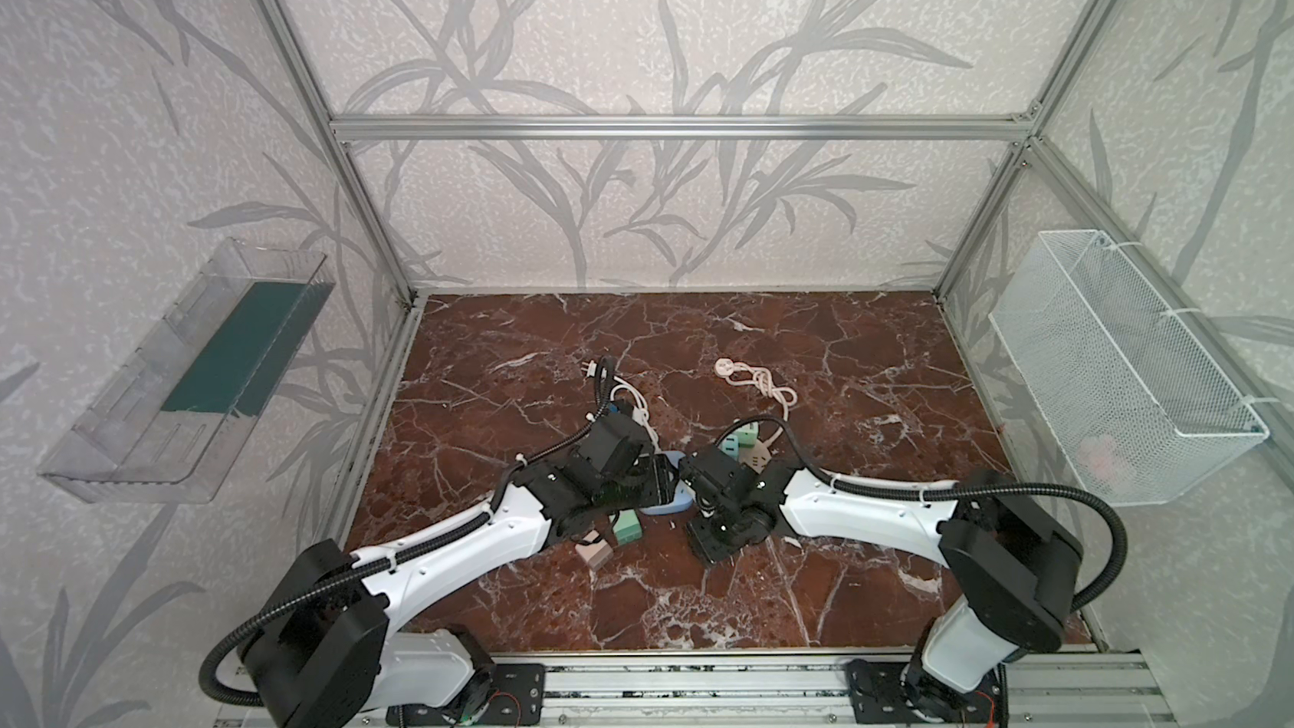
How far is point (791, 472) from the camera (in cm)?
63.7
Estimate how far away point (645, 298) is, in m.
1.240
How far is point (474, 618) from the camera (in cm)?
82.0
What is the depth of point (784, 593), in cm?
83.9
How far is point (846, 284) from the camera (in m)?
1.289
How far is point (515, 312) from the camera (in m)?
1.211
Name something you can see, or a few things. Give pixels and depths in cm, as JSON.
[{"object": "pink power strip cable", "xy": [737, 374], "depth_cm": 109.4}, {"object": "white wire mesh basket", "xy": [1116, 414], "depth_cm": 80.1}]
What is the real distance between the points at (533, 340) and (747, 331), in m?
0.442
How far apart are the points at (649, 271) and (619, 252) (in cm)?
8.2
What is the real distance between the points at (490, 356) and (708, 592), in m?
0.608
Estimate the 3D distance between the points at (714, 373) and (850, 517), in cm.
54.7
